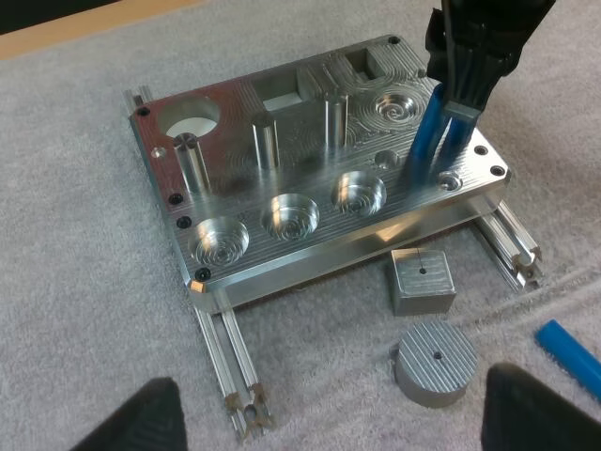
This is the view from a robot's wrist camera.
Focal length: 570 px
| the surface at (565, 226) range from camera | 18.0 inches |
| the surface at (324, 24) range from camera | 23.9 inches |
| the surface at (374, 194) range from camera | 16.0 inches |
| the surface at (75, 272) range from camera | 17.2 inches |
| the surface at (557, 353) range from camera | 15.3 inches |
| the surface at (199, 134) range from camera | 18.1 inches |
